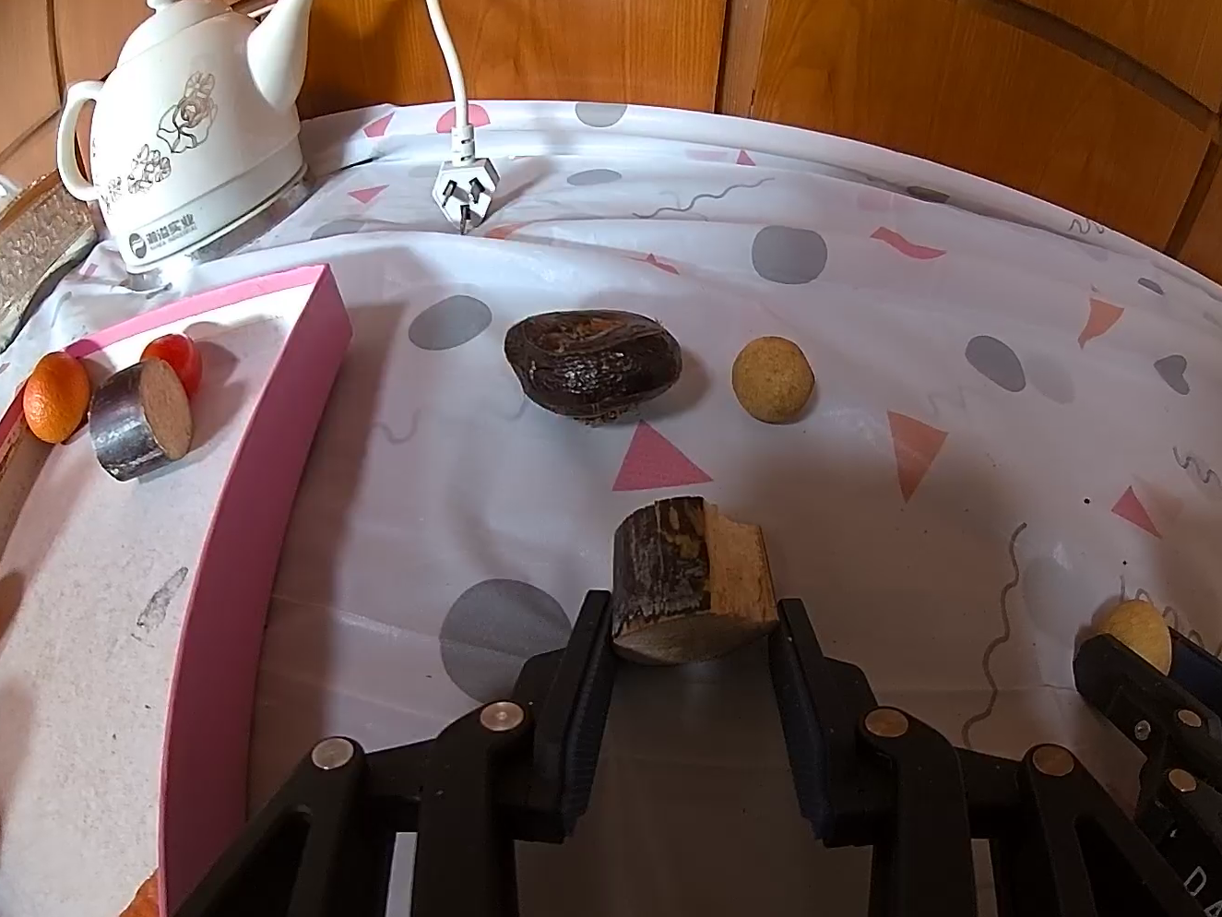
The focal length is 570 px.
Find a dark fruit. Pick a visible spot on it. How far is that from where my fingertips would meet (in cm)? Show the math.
Where the fingertips would meet: pixel (689, 610), depth ≈ 13.1 cm
Dark fruit: pixel (591, 366), depth ≈ 14.1 cm
Forward = object depth − fingertip depth = 14.1 − 13.1 = 1.0 cm
Right of the fingertips ≈ -2.5 cm
Down from the fingertips ≈ -5.9 cm
Distance = √(forward² + right² + down²) = √(1.0² + (-2.5)² + (-5.9)²) = 6.5 cm
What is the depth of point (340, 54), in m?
0.272
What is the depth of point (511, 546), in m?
0.129
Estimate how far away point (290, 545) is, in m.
0.117
